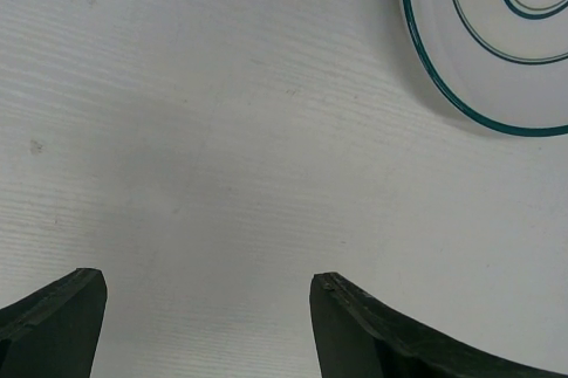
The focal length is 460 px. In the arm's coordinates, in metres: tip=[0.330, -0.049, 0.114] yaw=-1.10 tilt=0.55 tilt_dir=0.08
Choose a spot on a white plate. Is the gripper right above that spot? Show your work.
White plate: pixel (504, 12)
Where the gripper would land: (169, 192)
Offset right in the picture ≈ 0.172 m
Offset up in the picture ≈ 0.089 m
Picture right, in the arm's axes = (cos(yaw), sin(yaw)) = (cos(-1.10), sin(-1.10)) = (0.454, -0.891)
Picture up, in the arm's axes = (-sin(yaw), cos(yaw)) = (0.891, 0.454)
Move = offset right * picture right + offset up * picture up = 0.172 * (0.454, -0.891) + 0.089 * (0.891, 0.454) = (0.157, -0.113) m
Goal = tip + move = (0.330, -0.049) + (0.157, -0.113) = (0.487, -0.162) m
Length of the move = sqrt(0.157^2 + (-0.113)^2) = 0.193 m
Lined up (within 0.02 m)? 0.193 >= 0.02, so no
